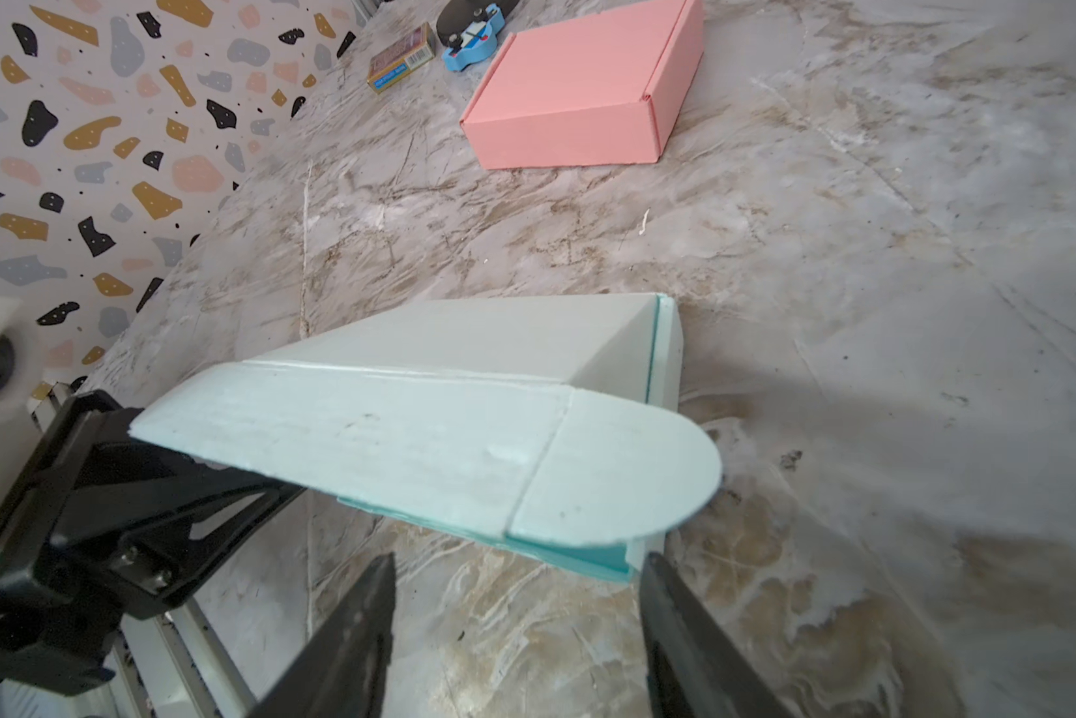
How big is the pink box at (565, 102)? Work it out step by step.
Actual size ≈ 16.5 cm
Endpoints: (463, 128), (695, 70)
Size in pixels = sqrt((695 - 463)^2 + (128 - 70)^2) = 239 px
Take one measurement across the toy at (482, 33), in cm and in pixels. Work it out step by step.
Actual size ≈ 8.0 cm
Endpoints: (446, 66), (503, 15)
Size in pixels = sqrt((503 - 446)^2 + (66 - 15)^2) = 76 px
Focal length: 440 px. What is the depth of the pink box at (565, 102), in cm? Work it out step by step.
Distance from the camera = focal length * actual size / size in pixels = 440 * 16.5 / 239 = 30.4 cm
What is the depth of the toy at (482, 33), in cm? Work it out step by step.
Distance from the camera = focal length * actual size / size in pixels = 440 * 8.0 / 76 = 46.3 cm
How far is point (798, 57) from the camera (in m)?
0.272
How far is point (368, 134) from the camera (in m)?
0.510
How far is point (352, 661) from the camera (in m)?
0.070
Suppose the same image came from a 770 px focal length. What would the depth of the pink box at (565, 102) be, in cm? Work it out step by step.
Distance from the camera = focal length * actual size / size in pixels = 770 * 16.5 / 239 = 53.2 cm
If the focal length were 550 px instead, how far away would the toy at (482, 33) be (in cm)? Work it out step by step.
Distance from the camera = focal length * actual size / size in pixels = 550 * 8.0 / 76 = 57.9 cm
